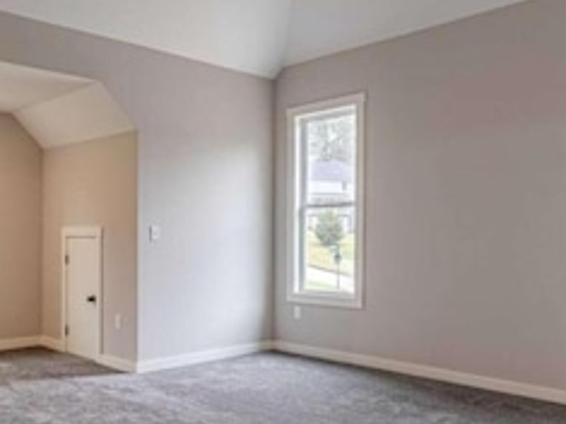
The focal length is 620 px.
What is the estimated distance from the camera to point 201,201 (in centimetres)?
637

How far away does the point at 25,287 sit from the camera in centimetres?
718

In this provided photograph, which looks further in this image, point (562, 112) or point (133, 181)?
point (133, 181)

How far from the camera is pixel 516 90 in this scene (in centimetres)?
511

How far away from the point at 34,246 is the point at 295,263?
3.07m

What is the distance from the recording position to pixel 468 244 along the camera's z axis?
5346 mm

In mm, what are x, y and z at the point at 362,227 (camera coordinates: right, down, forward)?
(789, 179, 6174)

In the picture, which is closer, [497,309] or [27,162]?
[497,309]

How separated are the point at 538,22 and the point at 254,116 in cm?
302

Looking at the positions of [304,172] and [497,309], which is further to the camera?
[304,172]

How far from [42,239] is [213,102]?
268 centimetres

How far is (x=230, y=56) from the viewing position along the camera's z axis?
21.2 feet

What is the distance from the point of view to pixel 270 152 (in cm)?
702

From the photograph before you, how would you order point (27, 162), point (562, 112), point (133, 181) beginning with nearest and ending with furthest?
point (562, 112), point (133, 181), point (27, 162)

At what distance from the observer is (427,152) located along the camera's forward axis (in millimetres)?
5687

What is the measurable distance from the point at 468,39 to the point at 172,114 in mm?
2807

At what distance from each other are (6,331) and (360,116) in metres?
4.61

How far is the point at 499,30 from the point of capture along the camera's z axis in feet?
17.2

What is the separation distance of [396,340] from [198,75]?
10.7 ft

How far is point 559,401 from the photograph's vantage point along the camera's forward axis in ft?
15.4

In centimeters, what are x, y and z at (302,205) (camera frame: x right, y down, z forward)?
(21, -4, 685)

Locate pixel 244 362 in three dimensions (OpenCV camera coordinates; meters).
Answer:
(-0.39, 1.55, 6.22)

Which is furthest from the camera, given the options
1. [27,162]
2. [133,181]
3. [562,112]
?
[27,162]
